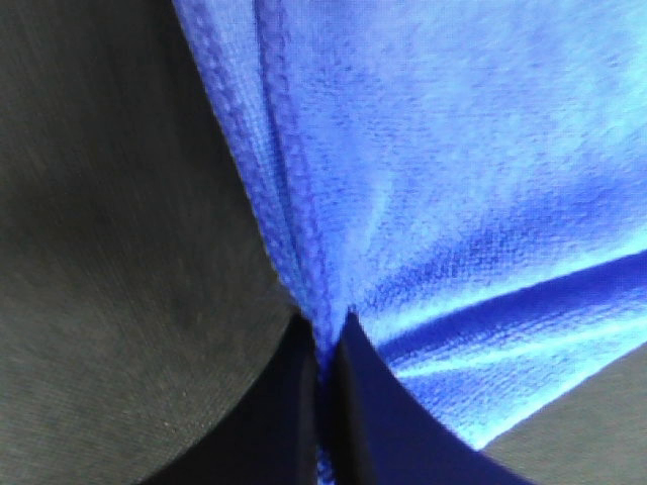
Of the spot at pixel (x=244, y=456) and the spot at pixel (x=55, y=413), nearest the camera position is the spot at pixel (x=244, y=456).
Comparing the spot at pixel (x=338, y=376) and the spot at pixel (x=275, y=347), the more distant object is the spot at pixel (x=275, y=347).
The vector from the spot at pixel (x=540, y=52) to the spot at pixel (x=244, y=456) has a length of 0.117 m.
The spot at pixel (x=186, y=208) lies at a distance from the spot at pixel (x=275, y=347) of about 0.052 m.
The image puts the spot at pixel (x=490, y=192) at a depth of 0.144 m.
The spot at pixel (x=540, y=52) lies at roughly 0.129 m from the camera.
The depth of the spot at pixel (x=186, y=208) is 0.123 m.
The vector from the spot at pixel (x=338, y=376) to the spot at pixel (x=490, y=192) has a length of 0.078 m.
